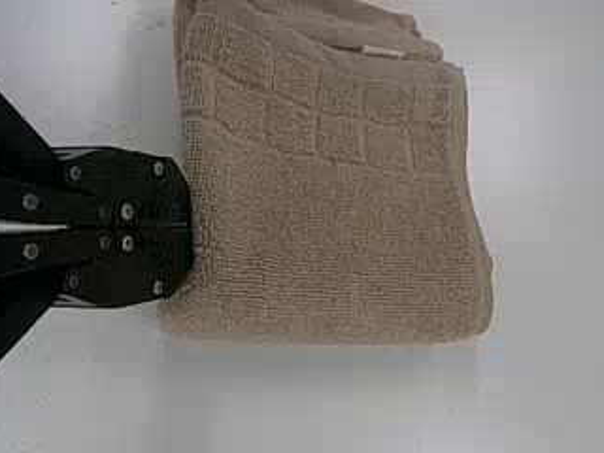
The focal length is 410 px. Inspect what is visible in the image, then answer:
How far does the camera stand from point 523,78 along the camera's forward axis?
33.2 centimetres

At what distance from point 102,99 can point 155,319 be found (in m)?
0.126

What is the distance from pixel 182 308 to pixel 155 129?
0.112m

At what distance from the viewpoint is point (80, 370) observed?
20.3 cm

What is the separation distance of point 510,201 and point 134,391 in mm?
273

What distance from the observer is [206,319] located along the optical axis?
0.611 ft

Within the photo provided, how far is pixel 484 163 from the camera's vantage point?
29.8 cm

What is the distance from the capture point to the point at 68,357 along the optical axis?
0.667ft

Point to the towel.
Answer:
(327, 234)

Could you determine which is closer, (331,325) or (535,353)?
(331,325)

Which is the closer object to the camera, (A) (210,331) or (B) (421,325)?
(A) (210,331)

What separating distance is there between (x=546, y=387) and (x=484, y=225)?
0.118 m

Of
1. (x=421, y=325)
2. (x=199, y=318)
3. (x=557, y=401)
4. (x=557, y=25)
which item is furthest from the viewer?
(x=557, y=25)

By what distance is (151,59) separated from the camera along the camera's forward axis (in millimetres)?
251

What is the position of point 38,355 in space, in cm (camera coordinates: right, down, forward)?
(-12.2, 6.0, 20.1)

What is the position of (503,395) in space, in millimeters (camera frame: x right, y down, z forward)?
(131, 110, 255)

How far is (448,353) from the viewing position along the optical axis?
25.3 centimetres

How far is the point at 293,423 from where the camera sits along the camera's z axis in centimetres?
22.0
